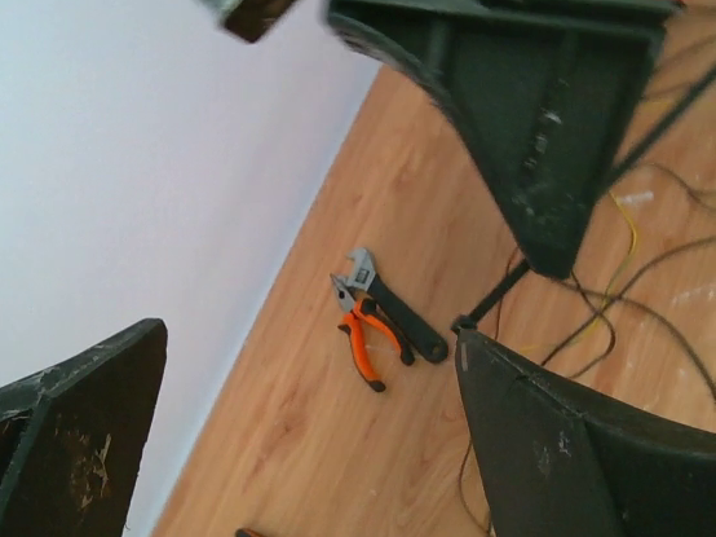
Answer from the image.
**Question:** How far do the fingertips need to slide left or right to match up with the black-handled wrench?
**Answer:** For the black-handled wrench: 5.3 centimetres right.

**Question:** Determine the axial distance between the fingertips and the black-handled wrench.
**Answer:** 27.3 centimetres.

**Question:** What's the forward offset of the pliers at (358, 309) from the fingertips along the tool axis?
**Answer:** Estimated 22.5 centimetres.

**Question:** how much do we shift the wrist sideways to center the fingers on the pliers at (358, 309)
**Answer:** Approximately 4.5 centimetres right.

